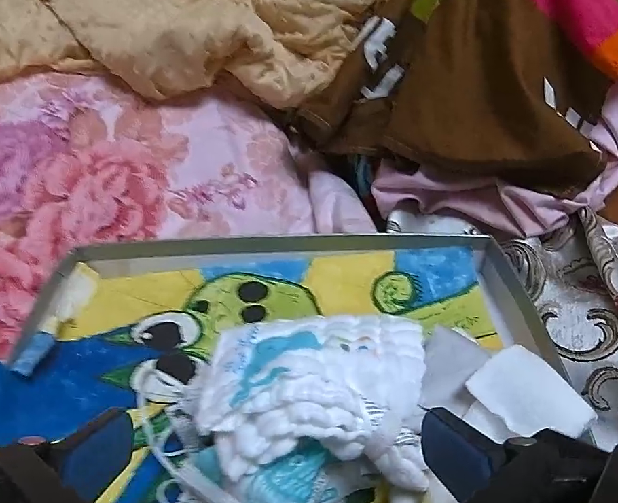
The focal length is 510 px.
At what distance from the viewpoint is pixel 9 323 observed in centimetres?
37.1

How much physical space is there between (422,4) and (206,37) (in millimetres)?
222

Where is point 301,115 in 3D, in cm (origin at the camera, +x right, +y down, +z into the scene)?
(-0.7, -14.1, 51.3)

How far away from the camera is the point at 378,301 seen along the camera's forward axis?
38.1 cm

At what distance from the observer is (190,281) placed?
401mm

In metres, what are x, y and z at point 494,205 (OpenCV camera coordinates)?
(0.162, -0.042, 0.421)

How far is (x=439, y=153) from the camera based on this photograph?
0.413 m

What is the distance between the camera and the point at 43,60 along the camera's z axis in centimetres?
49.3

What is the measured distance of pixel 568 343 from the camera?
312 mm

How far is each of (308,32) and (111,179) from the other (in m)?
0.270

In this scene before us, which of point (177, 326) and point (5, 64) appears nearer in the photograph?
point (177, 326)

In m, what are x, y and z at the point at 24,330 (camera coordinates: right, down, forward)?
(-0.199, 0.053, 0.313)

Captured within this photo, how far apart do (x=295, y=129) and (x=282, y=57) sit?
0.086m

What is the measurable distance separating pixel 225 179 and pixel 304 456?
1.144 ft

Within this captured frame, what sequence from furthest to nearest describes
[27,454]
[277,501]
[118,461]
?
[277,501] > [118,461] > [27,454]

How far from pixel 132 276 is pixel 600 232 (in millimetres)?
383

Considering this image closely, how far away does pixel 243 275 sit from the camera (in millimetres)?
402

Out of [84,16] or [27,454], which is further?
[84,16]

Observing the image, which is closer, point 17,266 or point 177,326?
point 177,326

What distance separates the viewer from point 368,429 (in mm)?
205

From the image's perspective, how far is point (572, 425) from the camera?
19.7 cm

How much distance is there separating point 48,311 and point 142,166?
0.635 feet

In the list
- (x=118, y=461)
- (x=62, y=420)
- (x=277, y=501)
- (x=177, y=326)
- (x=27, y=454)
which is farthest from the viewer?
(x=177, y=326)
